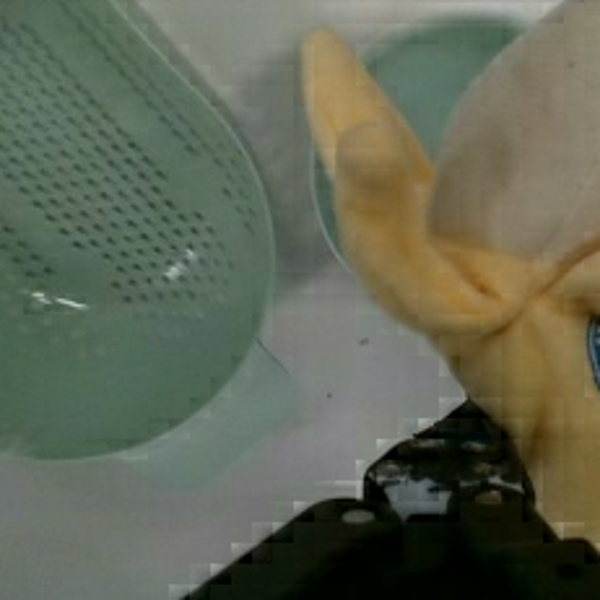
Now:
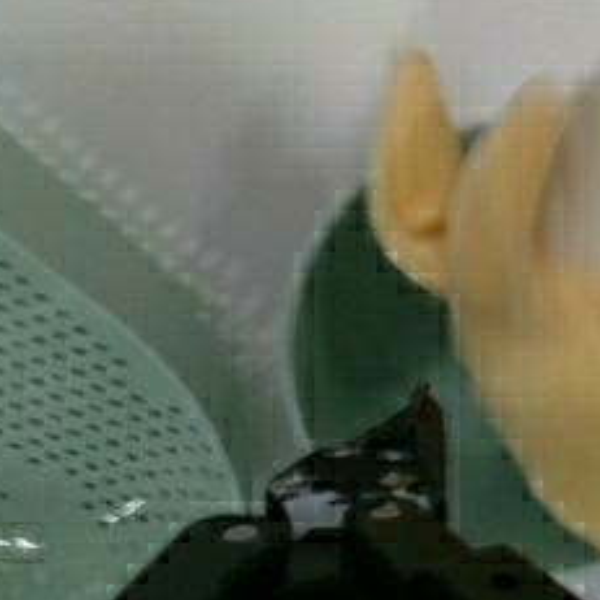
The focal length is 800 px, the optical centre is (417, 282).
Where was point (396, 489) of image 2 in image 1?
on the gripper
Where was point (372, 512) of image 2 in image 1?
on the gripper
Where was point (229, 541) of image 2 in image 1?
on the gripper
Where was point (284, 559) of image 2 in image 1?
on the gripper
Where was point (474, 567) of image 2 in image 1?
on the gripper
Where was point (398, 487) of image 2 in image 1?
on the gripper
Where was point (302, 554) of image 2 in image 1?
on the gripper
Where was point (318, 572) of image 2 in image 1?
on the gripper
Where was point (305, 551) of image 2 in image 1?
on the gripper
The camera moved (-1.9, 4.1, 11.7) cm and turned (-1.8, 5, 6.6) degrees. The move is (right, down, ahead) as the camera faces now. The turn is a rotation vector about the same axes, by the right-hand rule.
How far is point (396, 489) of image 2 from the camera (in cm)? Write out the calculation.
Match in image 1: it moves with the camera, so can't triangulate
Estimated depth ≈ 11.5 cm
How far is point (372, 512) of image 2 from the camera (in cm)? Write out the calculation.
Match in image 1: it moves with the camera, so can't triangulate
Estimated depth ≈ 10.7 cm
